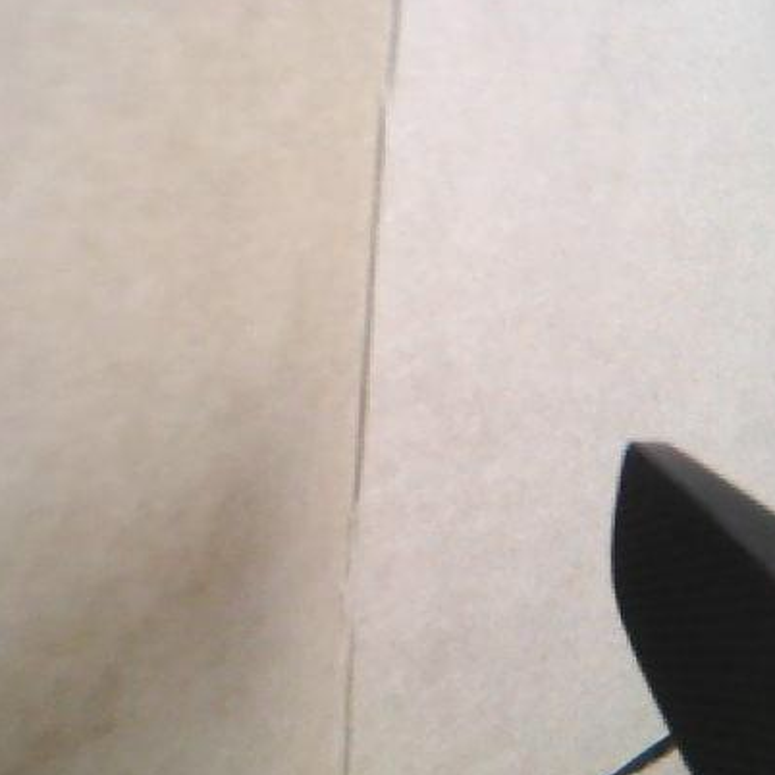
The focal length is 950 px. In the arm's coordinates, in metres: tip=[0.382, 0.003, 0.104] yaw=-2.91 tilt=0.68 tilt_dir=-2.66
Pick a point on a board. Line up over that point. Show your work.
Board: at (128, 243)
Spot straight below the gripper: (200, 463)
Error right in the image ≈ -0.009 m
Error up in the image ≈ 0.033 m
Image right, in the arm's axes = (cos(yaw), sin(yaw)) = (cos(-2.91), sin(-2.91)) = (-0.973, -0.230)
Image up, in the arm's axes = (-sin(yaw), cos(yaw)) = (0.230, -0.973)
Move = error right × image right + error up × image up = -0.009 × (-0.973, -0.230) + 0.033 × (0.230, -0.973) = (0.016, -0.030) m
Goal = tip + move = (0.382, 0.003) + (0.016, -0.030) = (0.398, -0.027) m
Distance to move = √(0.016² + (-0.030)²) = 0.034 m
Lined up before the move (within 0.02 m)? 0.034 ≥ 0.02, so no
